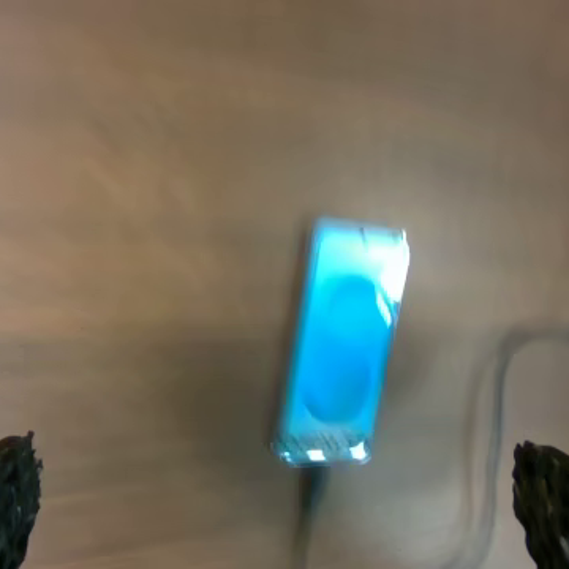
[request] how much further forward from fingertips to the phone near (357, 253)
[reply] 8.3 in along the approach axis.
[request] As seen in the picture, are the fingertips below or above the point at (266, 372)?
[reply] The fingertips appear below the point at (266, 372) in the picture.
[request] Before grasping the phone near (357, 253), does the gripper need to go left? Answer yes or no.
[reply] no
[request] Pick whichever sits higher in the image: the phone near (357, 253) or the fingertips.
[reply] In the image, the phone near (357, 253) appears higher than the fingertips.
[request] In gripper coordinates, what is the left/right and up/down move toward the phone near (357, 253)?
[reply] Go 1.7 in right and 1.7 in down.
